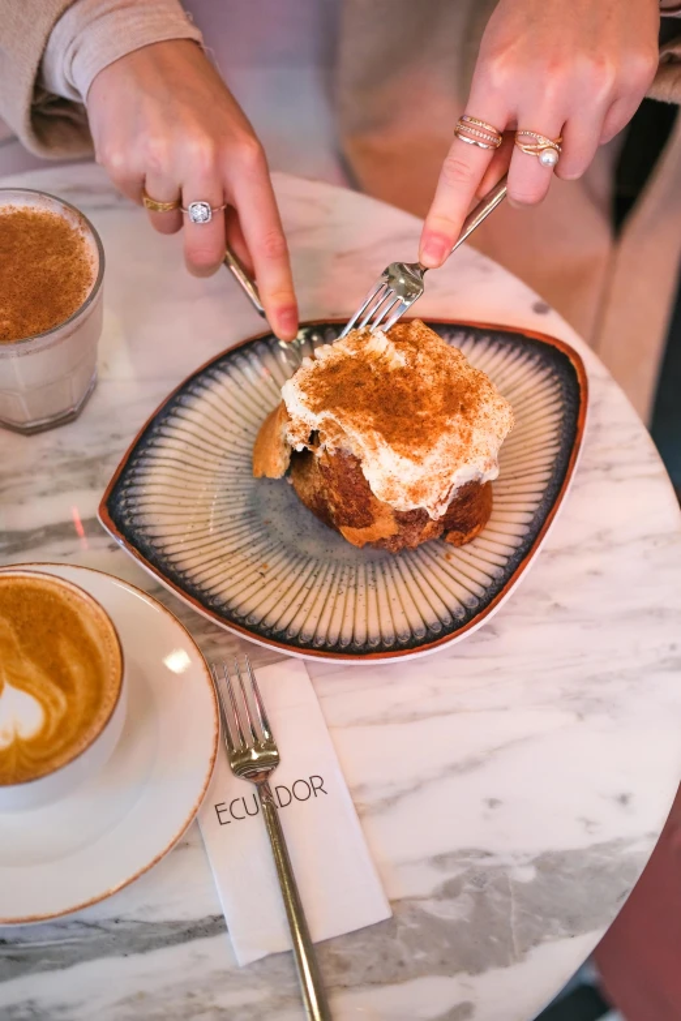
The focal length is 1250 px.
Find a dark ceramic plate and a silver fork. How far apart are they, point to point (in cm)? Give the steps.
Dark ceramic plate: at (299, 553), depth ~ 59.3 cm
Silver fork: at (411, 275), depth ~ 60.9 cm
Difference in the image plane ~ 14.5 cm
Depth difference = 60.9 - 59.3 = 1.6 cm
Distance = sqrt(difference in the image plane**2 + depth difference**2) = sqrt(14.5**2 + 1.6**2) = 14.6 cm
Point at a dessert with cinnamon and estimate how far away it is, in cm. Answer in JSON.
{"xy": [389, 437], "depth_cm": 55.5}
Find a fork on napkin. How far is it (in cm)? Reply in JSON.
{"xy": [300, 822], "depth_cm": 52.2}
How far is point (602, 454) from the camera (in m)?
0.629
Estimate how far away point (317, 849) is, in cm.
51.7
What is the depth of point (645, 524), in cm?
60.8
